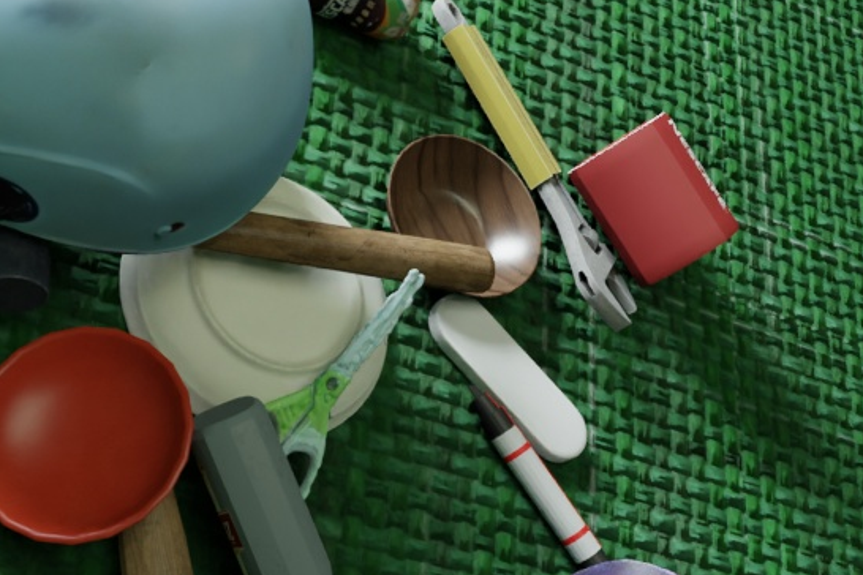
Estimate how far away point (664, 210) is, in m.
0.998
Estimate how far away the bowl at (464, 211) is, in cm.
97.4
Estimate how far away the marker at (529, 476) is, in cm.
92.9
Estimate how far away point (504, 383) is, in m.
0.949
